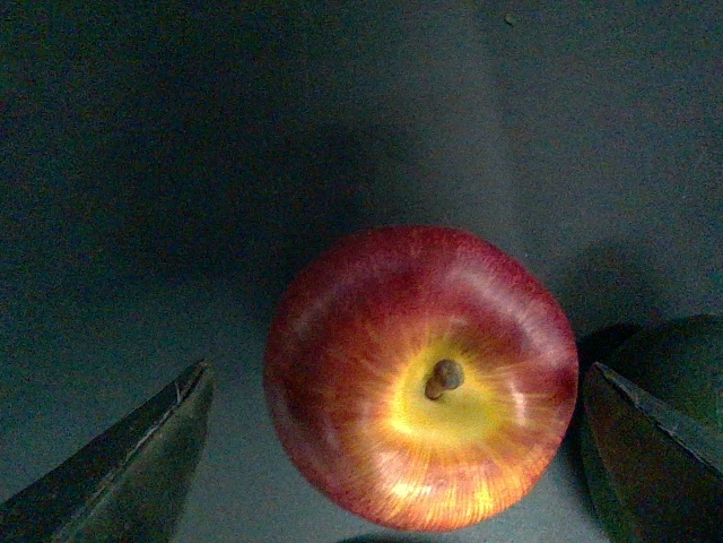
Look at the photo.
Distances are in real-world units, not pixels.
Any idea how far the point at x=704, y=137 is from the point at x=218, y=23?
0.189 meters

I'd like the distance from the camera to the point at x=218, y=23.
0.166 meters

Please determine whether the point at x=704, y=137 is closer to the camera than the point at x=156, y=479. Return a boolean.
False

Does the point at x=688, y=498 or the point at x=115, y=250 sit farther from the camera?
The point at x=115, y=250

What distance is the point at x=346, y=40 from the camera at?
0.167 meters

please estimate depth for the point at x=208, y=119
0.164 meters

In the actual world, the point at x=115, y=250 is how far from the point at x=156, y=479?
0.109 meters

